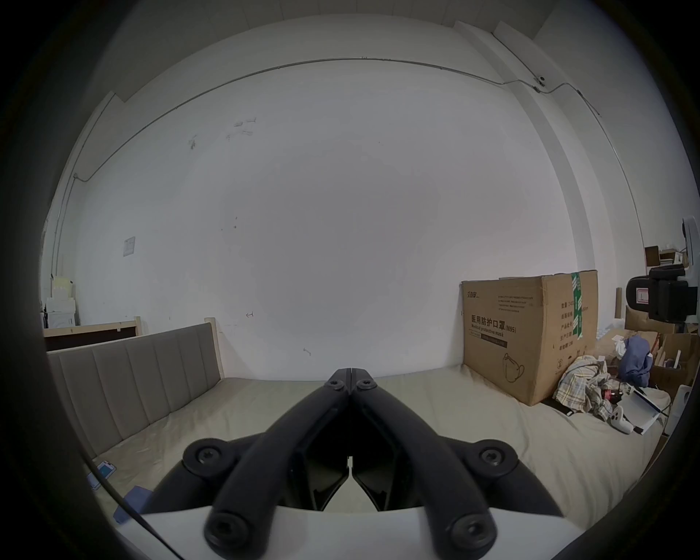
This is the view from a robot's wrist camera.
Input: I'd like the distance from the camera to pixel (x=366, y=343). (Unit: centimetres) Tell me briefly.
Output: That's 109.6 centimeters.
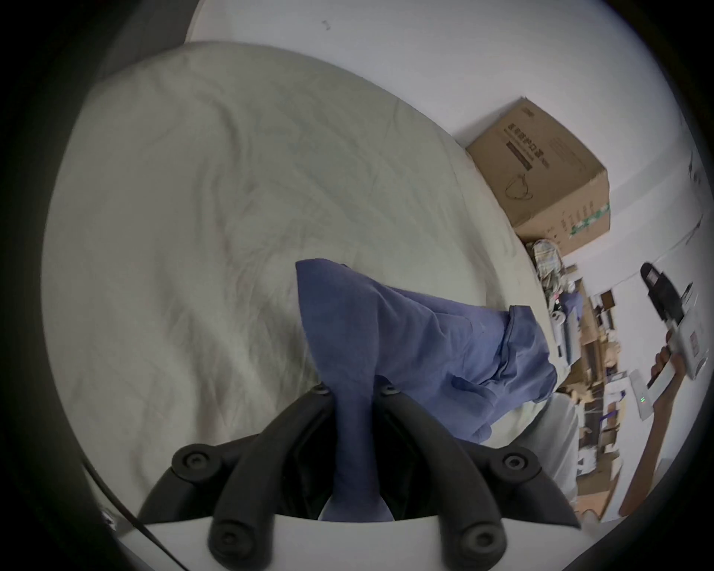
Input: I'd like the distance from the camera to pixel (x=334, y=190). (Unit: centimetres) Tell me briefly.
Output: That's 19.9 centimeters.
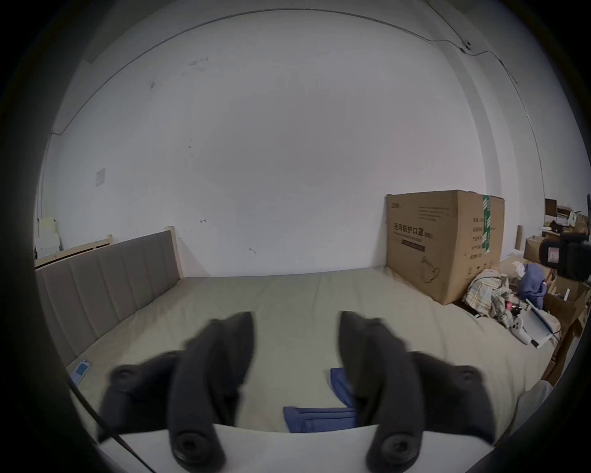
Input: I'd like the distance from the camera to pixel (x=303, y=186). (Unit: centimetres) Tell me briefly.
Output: That's 105.2 centimeters.
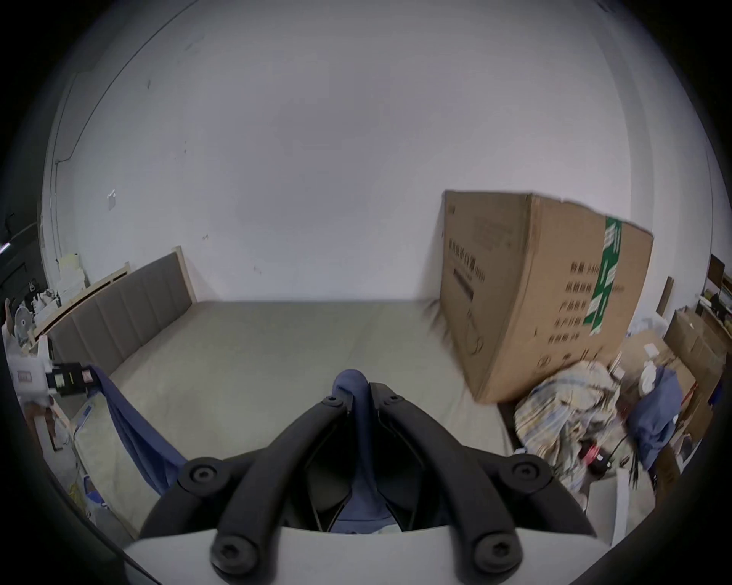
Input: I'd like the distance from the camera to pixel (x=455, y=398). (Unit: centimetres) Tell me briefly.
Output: That's 49.4 centimeters.
